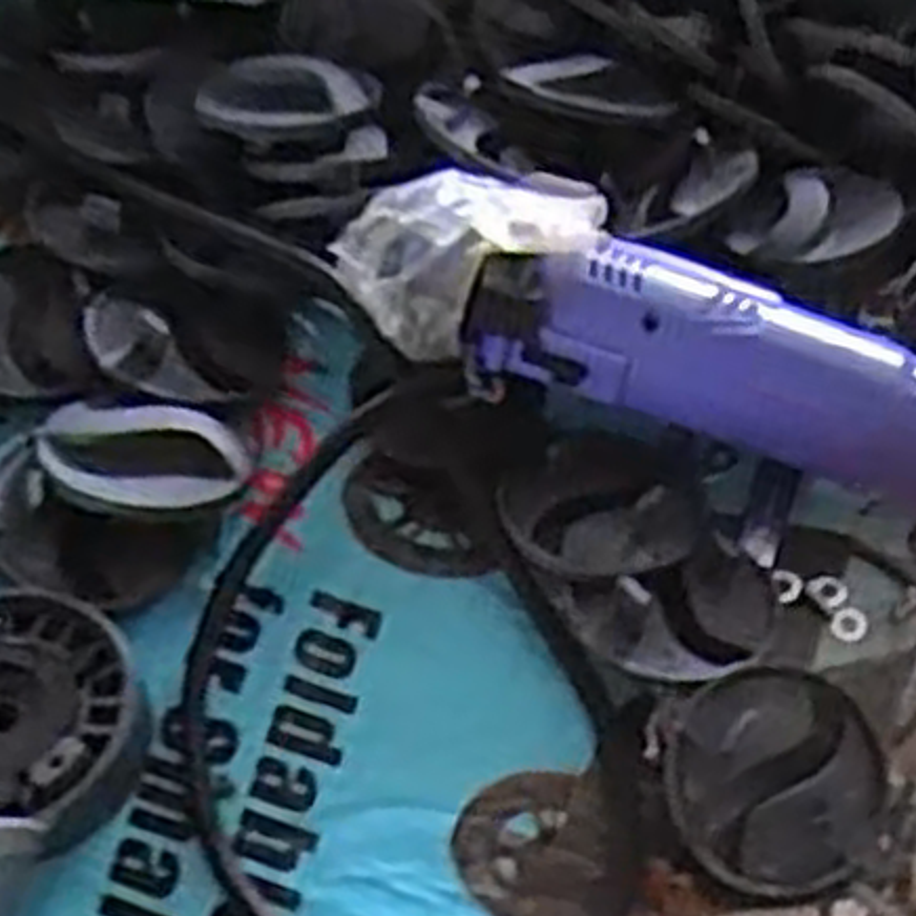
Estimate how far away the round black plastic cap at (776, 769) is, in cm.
38.4
